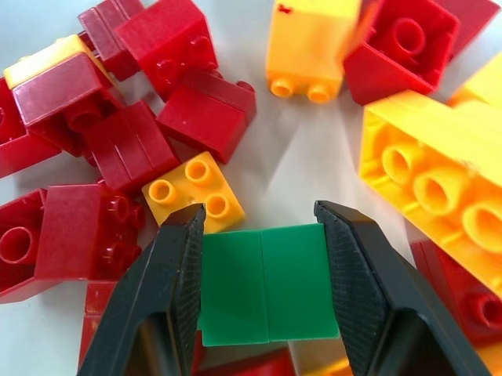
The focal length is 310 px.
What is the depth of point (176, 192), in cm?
11.0
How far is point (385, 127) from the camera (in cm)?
9.8
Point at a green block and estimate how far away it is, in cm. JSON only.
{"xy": [300, 312], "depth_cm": 8.6}
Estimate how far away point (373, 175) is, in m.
0.111
